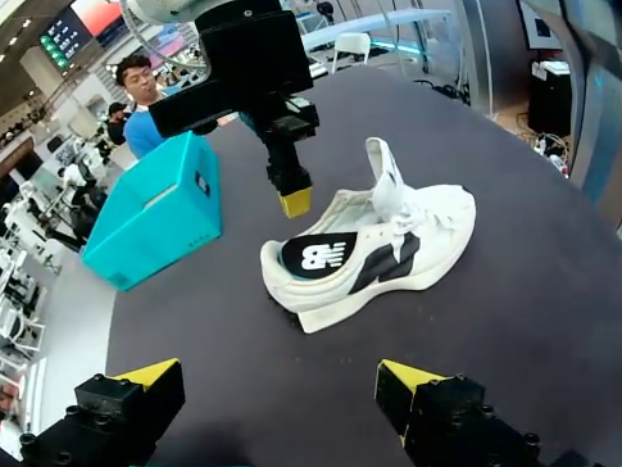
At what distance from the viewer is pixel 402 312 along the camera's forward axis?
0.30m

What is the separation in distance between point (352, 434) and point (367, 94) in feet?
2.63

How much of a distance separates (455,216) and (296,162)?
0.20 m

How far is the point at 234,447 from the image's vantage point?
0.25 meters

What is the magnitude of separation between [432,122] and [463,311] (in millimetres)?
432

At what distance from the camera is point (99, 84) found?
4.49 m

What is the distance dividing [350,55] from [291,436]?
15.427ft

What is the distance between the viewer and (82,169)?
12.639ft

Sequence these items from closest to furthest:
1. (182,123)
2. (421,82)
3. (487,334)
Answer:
1. (182,123)
2. (487,334)
3. (421,82)

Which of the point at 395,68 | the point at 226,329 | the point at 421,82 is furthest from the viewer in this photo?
the point at 395,68

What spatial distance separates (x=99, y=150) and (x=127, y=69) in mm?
5331

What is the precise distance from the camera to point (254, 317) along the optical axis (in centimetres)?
36.7

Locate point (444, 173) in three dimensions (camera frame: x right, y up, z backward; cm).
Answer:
(23.1, 10.6, -42.2)

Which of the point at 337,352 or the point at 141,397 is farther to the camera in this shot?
the point at 337,352

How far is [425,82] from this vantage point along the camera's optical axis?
231.9cm

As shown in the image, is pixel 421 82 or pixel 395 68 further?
pixel 395 68

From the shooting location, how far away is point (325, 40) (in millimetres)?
1710

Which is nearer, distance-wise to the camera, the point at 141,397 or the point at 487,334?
the point at 141,397

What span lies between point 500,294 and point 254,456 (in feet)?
1.16

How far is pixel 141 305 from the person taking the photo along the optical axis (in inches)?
18.37

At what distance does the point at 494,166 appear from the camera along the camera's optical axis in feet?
1.30

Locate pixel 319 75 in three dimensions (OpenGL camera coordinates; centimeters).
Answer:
(14.9, 183.7, -276.3)

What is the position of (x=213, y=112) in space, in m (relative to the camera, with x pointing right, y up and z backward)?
(-0.060, 0.079, -0.154)
